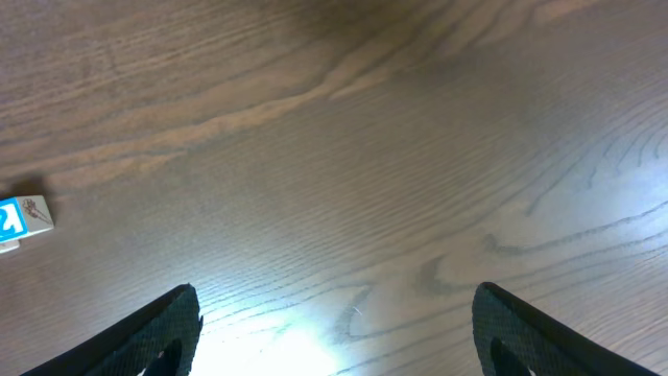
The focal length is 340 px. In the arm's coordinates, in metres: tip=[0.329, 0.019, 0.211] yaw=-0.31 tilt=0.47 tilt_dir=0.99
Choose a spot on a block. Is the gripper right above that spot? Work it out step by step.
Block: pixel (26, 220)
Where the gripper would land: (300, 228)
Gap right in the picture ~ -0.212 m
Gap up in the picture ~ 0.010 m
Picture right, in the arm's axes = (cos(yaw), sin(yaw)) = (cos(-0.31), sin(-0.31)) = (0.952, -0.305)
Picture up, in the arm's axes = (-sin(yaw), cos(yaw)) = (0.305, 0.952)
Move = gap right * picture right + gap up * picture up = -0.212 * (0.952, -0.305) + 0.010 * (0.305, 0.952) = (-0.199, 0.074) m
New position = tip + move = (0.329, 0.019) + (-0.199, 0.074) = (0.130, 0.093) m
Distance to move = sqrt((-0.199)**2 + 0.074**2) = 0.212 m
Lined up (within 0.02 m)? 0.212 >= 0.02, so no
